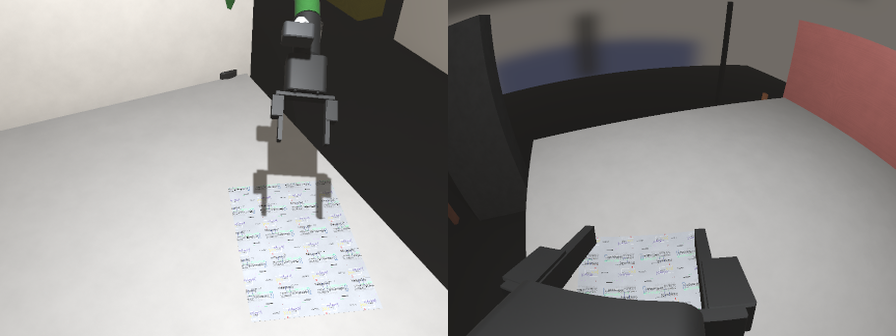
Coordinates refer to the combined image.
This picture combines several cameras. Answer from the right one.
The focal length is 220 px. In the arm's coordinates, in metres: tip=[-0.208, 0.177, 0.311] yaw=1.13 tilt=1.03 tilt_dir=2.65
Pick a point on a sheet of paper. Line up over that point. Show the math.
Sheet of paper: pixel (642, 268)
Where the gripper would land if lowered straight down: (655, 315)
Gap right in the image ≈ -0.024 m
Gap up in the image ≈ 0.079 m
Image right, in the arm's axes = (cos(yaw), sin(yaw)) = (cos(1.13), sin(1.13)) = (0.427, 0.904)
Image up, in the arm's axes = (-sin(yaw), cos(yaw)) = (-0.904, 0.427)
Move = gap right × image right + gap up × image up = -0.024 × (0.427, 0.904) + 0.079 × (-0.904, 0.427) = (-0.082, 0.012) m
Goal = tip + move = (-0.208, 0.177) + (-0.082, 0.012) = (-0.290, 0.189) m
Distance to move = √((-0.082)² + 0.012²) = 0.083 m
Lined up before moving (within 0.02 m)? 0.083 ≥ 0.02, so no
